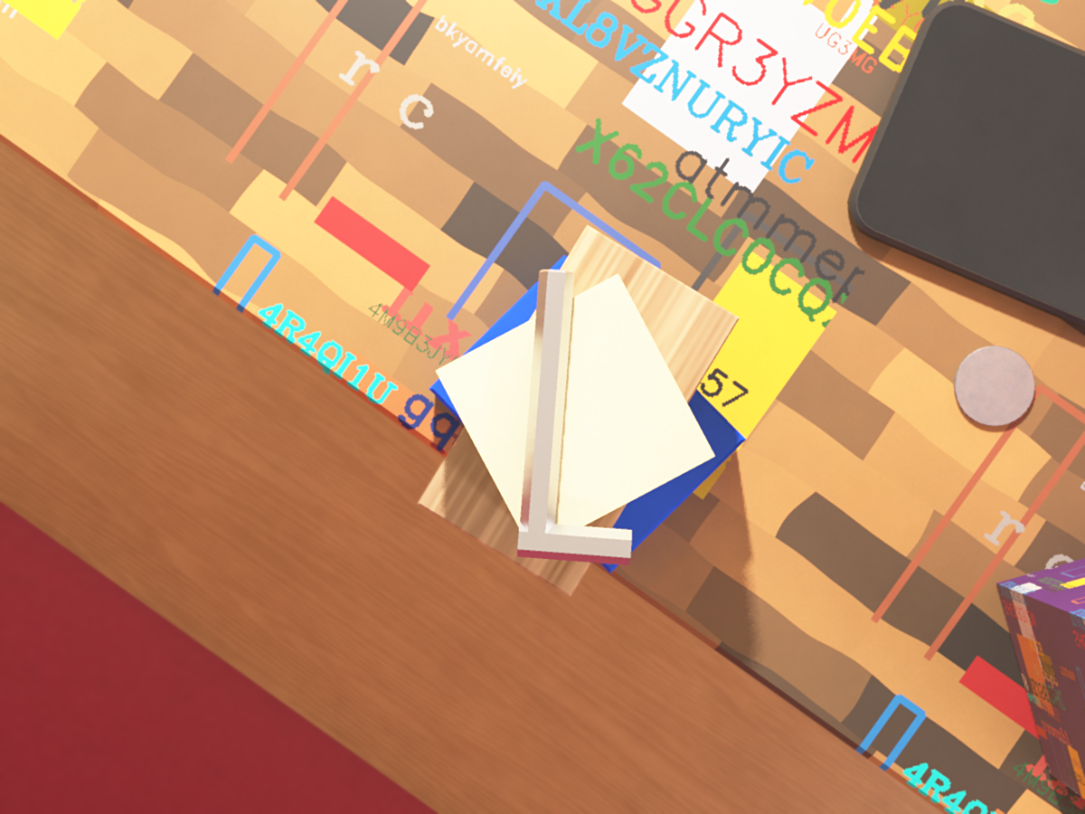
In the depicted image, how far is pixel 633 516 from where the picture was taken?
528 millimetres

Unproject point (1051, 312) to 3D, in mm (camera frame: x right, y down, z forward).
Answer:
(156, -29, 555)

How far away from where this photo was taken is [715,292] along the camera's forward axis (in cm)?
56.1

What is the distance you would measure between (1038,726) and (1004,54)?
0.206 m

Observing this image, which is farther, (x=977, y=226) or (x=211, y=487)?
(x=211, y=487)

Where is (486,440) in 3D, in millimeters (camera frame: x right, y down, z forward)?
(-13, 8, 432)

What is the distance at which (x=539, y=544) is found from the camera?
42.5cm

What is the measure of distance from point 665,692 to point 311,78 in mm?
1019

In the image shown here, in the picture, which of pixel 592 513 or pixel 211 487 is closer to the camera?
pixel 592 513

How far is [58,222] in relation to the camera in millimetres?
1505

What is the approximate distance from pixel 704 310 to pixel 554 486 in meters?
0.081

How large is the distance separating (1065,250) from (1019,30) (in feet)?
0.225

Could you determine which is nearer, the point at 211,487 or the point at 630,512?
the point at 630,512

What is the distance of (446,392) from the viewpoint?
1.733ft

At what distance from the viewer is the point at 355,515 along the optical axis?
1.506 meters

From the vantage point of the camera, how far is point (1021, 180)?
0.552 metres

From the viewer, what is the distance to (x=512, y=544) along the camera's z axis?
1.579ft
